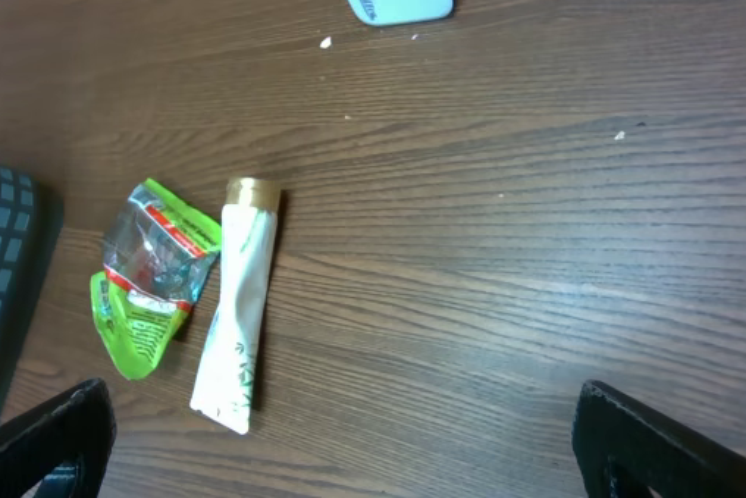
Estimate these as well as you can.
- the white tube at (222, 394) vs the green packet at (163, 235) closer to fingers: the white tube
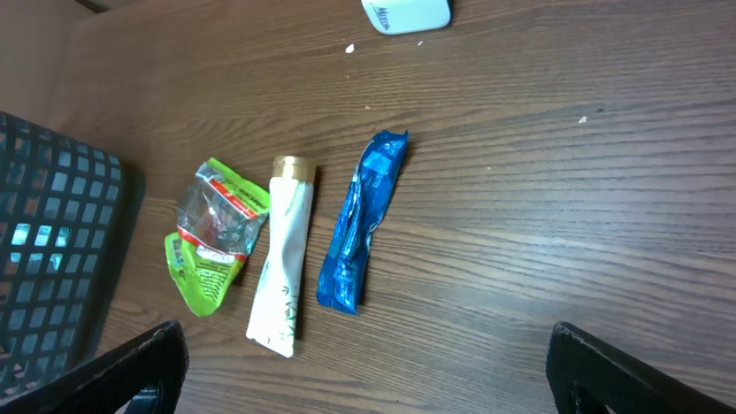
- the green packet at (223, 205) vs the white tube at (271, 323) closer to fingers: the white tube
